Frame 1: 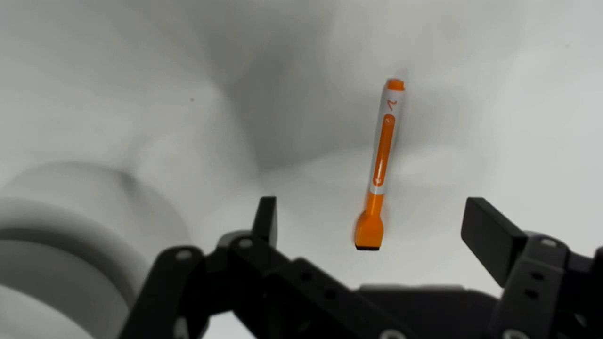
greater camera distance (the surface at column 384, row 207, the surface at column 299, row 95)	the surface at column 384, row 207
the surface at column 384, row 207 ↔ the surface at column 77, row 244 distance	0.226 meters
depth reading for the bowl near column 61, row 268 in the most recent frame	0.212 meters
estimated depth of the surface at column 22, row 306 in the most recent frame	0.272 meters
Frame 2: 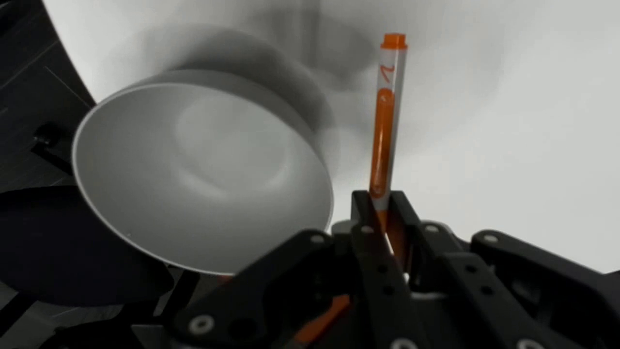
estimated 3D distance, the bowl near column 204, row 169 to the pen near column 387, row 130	0.199 meters
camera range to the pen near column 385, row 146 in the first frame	0.223 meters
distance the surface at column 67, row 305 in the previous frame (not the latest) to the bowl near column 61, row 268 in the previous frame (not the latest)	0.029 meters
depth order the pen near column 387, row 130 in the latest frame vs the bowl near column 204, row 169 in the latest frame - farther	the bowl
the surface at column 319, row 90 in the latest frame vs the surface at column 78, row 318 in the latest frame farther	the surface at column 78, row 318 in the latest frame
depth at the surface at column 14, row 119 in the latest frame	1.262 meters
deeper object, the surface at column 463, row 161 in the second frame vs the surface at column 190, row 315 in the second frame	the surface at column 463, row 161 in the second frame
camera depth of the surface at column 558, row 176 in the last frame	0.297 meters
